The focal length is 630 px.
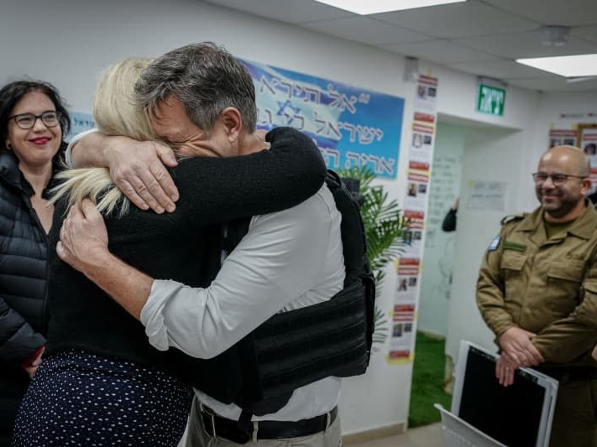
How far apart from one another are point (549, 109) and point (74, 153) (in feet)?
16.0

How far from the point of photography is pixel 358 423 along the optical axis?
4.44m

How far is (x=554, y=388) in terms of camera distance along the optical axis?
2.75m

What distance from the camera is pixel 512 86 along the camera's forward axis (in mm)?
5269

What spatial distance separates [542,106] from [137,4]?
3752 millimetres

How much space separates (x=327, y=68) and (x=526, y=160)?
2397 mm

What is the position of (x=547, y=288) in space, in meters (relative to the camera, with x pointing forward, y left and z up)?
(3.02, -1.17, -0.30)

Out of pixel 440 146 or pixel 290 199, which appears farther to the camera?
pixel 440 146

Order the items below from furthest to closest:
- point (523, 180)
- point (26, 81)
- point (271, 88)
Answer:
point (523, 180) > point (271, 88) > point (26, 81)

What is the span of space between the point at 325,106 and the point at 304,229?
2.88 meters

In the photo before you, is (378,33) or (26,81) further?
(378,33)

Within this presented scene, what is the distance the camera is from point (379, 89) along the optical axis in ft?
14.1

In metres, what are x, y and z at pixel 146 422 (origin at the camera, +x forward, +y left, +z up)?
(1.19, 0.29, -0.37)

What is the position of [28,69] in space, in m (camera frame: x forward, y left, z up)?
(2.87, 1.24, 0.71)

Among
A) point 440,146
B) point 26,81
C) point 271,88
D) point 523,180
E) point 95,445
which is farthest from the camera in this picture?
point 440,146

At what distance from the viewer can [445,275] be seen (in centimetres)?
713

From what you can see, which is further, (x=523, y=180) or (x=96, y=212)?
(x=523, y=180)

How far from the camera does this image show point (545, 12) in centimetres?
312

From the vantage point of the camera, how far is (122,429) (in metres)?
1.16

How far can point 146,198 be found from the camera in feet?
3.74

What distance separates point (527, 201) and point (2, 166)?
14.6 ft

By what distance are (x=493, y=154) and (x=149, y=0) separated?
11.6 feet

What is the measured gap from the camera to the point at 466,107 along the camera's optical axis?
489cm
